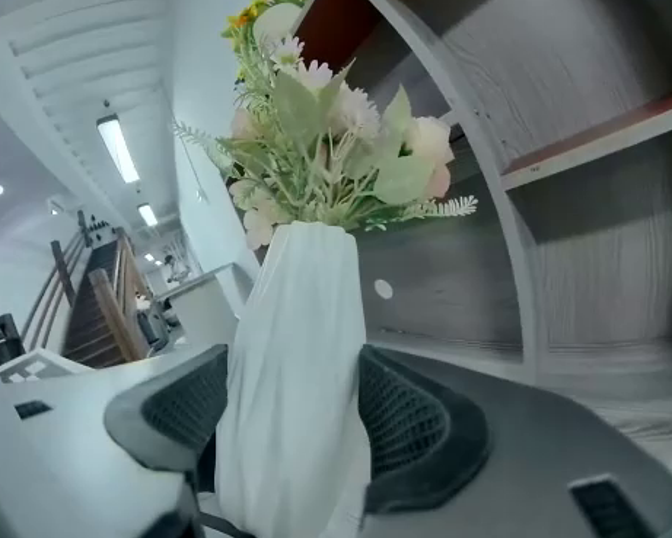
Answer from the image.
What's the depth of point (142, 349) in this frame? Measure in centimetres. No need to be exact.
179 cm
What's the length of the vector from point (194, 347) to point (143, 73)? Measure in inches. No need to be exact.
84 in
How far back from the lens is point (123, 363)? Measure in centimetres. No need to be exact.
146 cm
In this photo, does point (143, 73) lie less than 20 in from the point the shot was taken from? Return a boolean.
false
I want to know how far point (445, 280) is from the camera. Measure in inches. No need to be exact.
15 in
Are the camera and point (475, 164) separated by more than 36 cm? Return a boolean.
false
